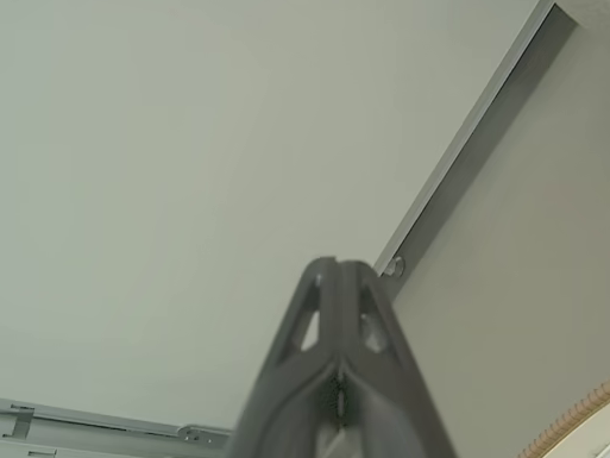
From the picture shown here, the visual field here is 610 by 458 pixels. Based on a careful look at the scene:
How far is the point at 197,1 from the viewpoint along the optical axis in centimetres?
68.2

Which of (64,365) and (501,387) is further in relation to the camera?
(64,365)

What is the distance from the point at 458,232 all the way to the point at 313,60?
0.368 metres

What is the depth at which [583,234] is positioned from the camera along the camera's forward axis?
0.684 m

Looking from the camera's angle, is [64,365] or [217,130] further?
[64,365]

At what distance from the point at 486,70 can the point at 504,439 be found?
0.472m

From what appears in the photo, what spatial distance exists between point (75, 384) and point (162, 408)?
153 millimetres

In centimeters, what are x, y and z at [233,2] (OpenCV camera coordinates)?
(-8.1, -25.9, 68.7)

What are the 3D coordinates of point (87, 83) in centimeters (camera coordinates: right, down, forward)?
(-25.8, -17.3, 70.9)

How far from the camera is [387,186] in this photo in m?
0.837

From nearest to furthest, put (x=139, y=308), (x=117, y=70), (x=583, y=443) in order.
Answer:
1. (x=583, y=443)
2. (x=117, y=70)
3. (x=139, y=308)

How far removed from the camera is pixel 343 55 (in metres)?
0.732

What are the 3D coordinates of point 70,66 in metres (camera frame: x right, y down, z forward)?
(-0.272, -0.189, 0.694)

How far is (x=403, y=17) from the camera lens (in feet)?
2.360

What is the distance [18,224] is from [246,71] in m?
0.364

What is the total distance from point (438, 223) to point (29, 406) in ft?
2.410

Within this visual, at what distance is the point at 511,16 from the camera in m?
0.734

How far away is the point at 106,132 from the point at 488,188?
55.1 centimetres

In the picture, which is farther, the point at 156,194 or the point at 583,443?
the point at 156,194

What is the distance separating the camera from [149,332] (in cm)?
90.7

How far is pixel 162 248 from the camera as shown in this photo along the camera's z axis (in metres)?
0.834

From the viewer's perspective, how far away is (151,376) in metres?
0.957

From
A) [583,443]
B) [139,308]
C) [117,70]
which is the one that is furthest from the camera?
[139,308]
